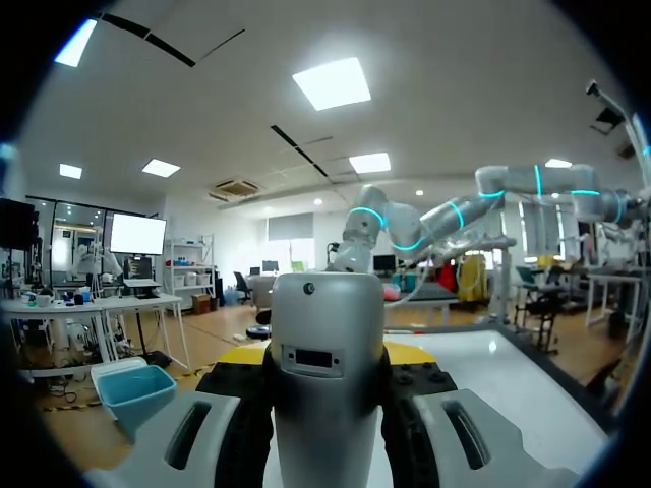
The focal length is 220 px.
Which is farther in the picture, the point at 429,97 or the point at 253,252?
the point at 253,252

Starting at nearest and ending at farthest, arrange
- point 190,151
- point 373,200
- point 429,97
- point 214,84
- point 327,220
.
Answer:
point 373,200 < point 214,84 < point 429,97 < point 190,151 < point 327,220

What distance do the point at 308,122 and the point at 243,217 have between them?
4281 mm

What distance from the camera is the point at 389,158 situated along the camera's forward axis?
3093mm

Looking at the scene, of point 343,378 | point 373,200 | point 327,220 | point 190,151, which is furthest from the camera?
point 327,220

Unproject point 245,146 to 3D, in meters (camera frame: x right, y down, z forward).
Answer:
(-1.168, -1.437, 2.551)

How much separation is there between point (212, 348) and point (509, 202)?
266.57 inches

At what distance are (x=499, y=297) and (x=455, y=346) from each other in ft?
6.226

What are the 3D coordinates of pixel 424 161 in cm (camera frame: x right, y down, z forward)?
(153.8, -147.8, 307.1)

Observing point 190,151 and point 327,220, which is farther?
point 327,220

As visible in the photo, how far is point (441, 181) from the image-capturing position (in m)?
3.594

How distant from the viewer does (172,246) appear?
337.5cm

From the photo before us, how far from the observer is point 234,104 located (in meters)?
1.672

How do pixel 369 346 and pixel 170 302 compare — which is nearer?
pixel 369 346

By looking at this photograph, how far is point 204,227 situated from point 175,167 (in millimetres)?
2175

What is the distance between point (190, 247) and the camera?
424.2 cm

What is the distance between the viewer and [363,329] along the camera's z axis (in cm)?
7.7

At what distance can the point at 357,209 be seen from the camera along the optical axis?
23.30 inches

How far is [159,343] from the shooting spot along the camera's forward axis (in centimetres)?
198.9

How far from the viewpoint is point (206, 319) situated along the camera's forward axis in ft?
10.936

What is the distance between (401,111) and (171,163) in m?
3.362

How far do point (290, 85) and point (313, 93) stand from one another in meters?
0.236

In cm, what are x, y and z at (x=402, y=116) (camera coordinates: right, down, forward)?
(82.2, -155.1, 202.5)
